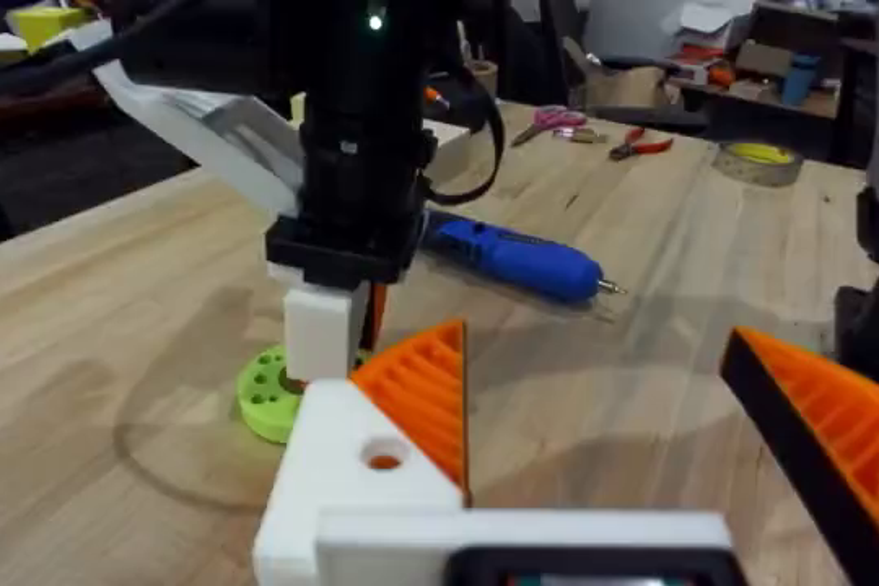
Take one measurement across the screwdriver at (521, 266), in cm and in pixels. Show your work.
Physical size ≈ 4.4 cm
Opposite edges: (516, 284), (532, 236)
Size in the image = √((532 - 516)² + (284 - 236)²) = 51 px
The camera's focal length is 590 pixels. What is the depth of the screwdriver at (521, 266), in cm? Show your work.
Distance = focal length · physical size / size in the image = 590 · 4.4 / 51 = 50.9 cm
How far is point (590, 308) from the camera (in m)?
0.510
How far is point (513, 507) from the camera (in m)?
0.339
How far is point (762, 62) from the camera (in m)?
2.112
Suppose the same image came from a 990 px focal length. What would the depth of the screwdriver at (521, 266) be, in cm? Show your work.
Distance = focal length · physical size / size in the image = 990 · 4.4 / 51 = 85.4 cm
